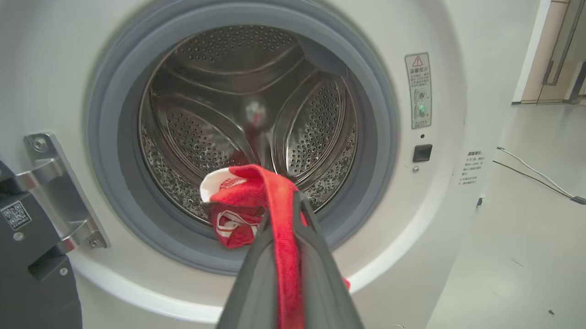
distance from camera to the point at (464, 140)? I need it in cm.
24.4 centimeters from the camera.
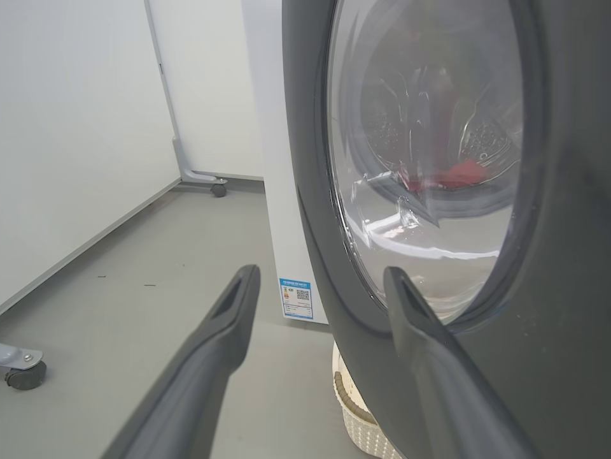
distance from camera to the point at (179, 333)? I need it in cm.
69.8 centimeters from the camera.
